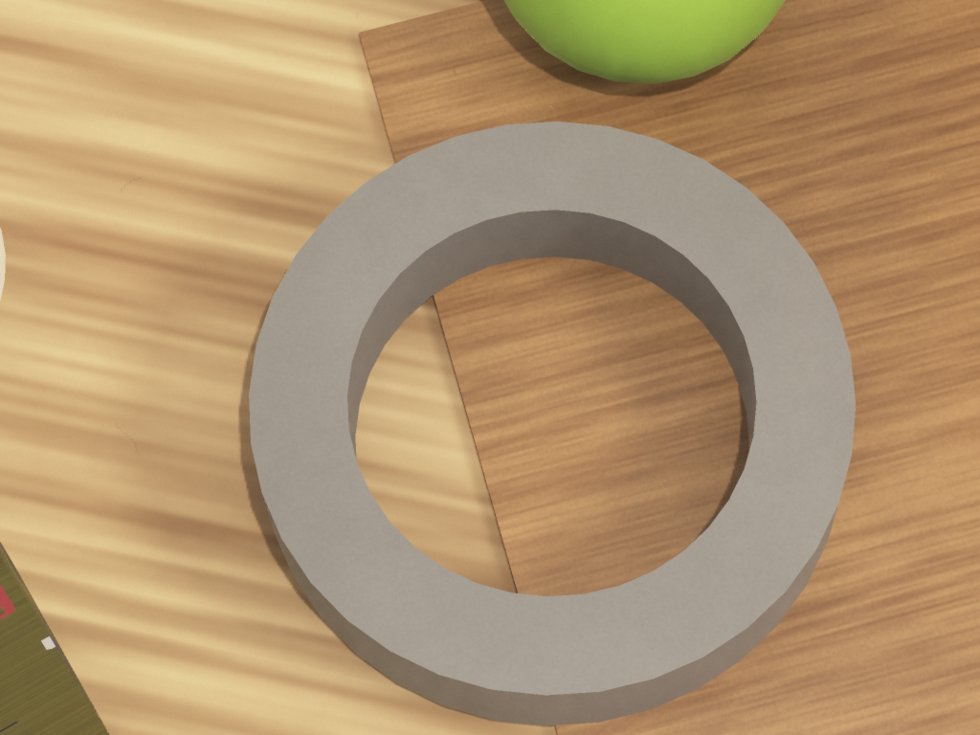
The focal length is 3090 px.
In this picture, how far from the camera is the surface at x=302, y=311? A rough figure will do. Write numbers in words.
fifty-eight centimetres

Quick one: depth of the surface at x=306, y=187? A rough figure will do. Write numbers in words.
sixty-two centimetres

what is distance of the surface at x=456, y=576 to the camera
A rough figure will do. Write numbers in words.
fifty-six centimetres

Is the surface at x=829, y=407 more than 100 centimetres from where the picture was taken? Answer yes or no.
no

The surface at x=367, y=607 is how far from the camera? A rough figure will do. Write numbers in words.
fifty-six centimetres

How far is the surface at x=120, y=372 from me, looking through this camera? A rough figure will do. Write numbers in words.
sixty-one centimetres

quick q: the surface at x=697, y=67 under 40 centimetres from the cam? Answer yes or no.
no

